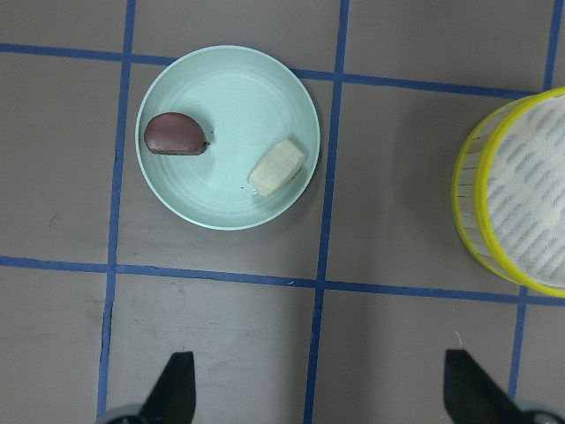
Input: Give a pixel on the cream bun, and its distance along the optical axis in centimetres. Write "NOT_FOUND" for anything that's not in the picture.
Output: 276,167, 42.4 centimetres
Input: How far is the point at 499,22 to the point at 506,75 (centimetres)? Digits only.
Output: 6.1
Input: how far away is the point at 363,396 from the camera in this shot
Report lengths in centimetres. Digits only.
Output: 48.2
